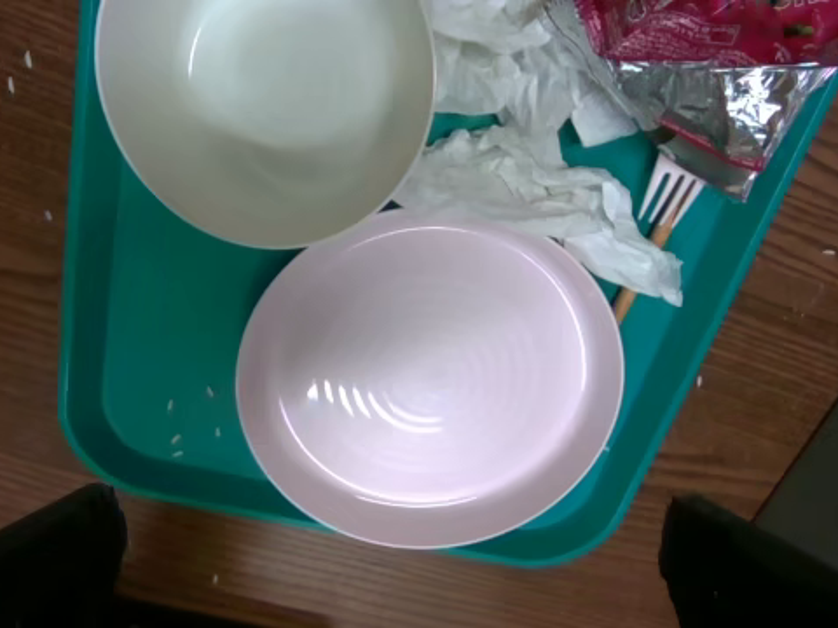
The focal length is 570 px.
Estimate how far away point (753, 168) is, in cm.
24.1
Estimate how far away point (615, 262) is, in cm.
25.6
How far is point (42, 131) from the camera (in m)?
0.249
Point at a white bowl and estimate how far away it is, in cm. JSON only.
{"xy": [266, 93], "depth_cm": 23.8}
